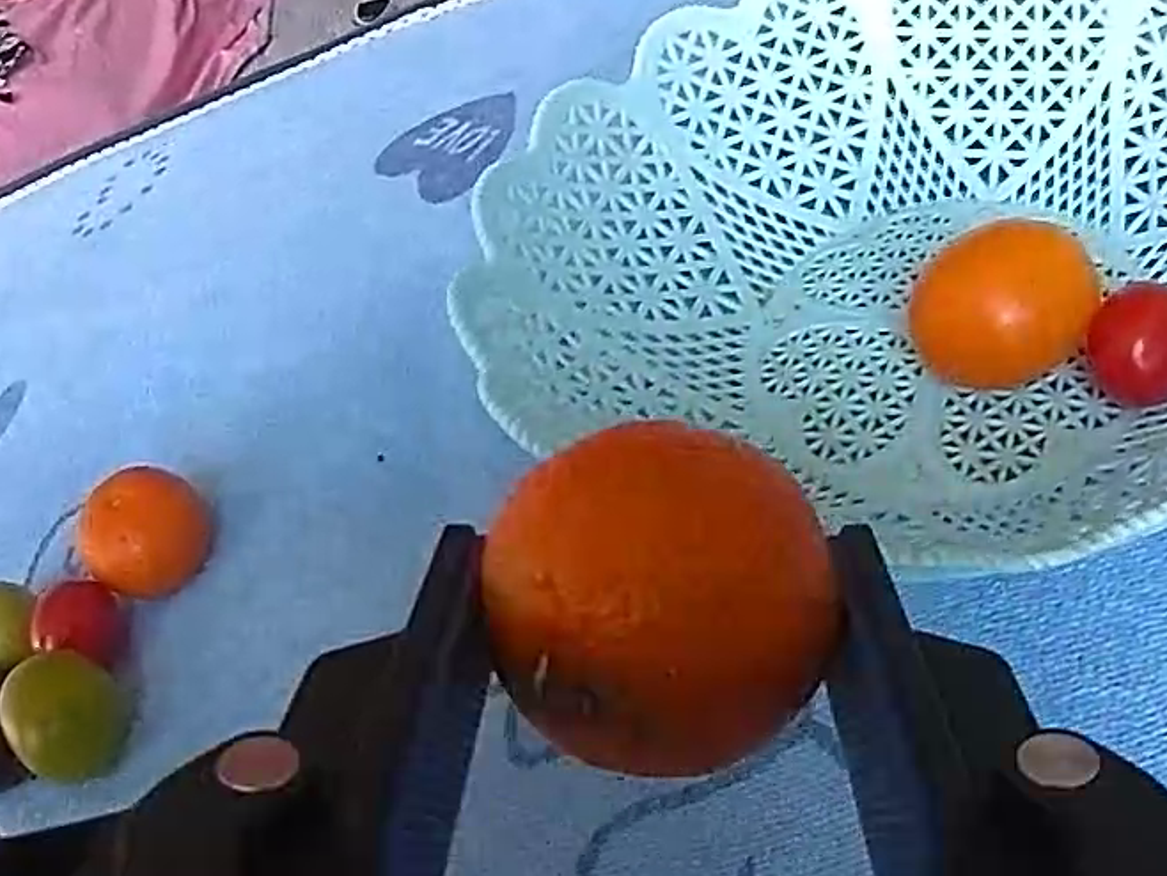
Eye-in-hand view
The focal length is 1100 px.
Query: Does `assert z(the small red tomato at (1144, 344)) <= z(the round orange at (662, 598))` pass, with z the distance along the camera's optical axis?
1) no
2) yes
Result: 1)
Query: If depth keying removed only the more distant of the orange tomato at (1002, 300) and the round orange at (662, 598), would the round orange at (662, 598) stay in the picture?
1) yes
2) no
Result: 1)
Query: If this photo were flipped top-to-bottom, on which side of centre would the pale green lattice basket at (804, 84) be: right or left?
1) right
2) left
Result: 1)
Query: Would taping a card over the right half of the image leave the small red tomato at (1144, 344) mostly uncovered?
1) yes
2) no
Result: 2)
Query: Should I advise someone starting from the round orange at (662, 598) to search to the right in the image for the small red tomato at (1144, 344)?
1) no
2) yes
Result: 2)
Query: If you stuck a marker halfway between the round orange at (662, 598) and the orange tomato at (1002, 300), which side of the marker would the round orange at (662, 598) be on, right or left?
1) right
2) left
Result: 2)
